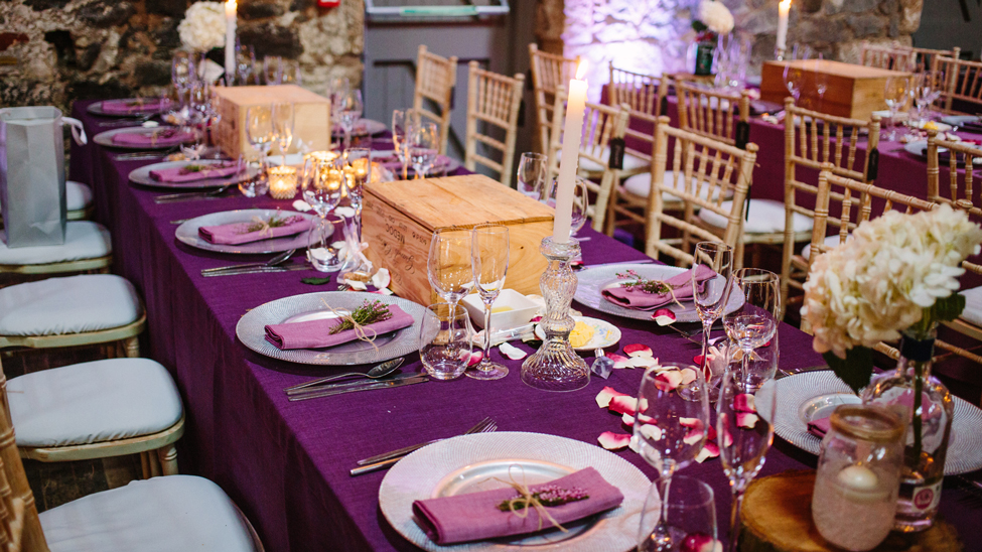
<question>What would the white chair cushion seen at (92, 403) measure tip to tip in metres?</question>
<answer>0.31</answer>
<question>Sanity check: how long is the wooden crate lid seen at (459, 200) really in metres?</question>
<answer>0.34</answer>
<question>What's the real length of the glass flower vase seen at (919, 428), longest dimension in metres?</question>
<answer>0.24</answer>
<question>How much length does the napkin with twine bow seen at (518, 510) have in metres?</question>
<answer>0.26</answer>
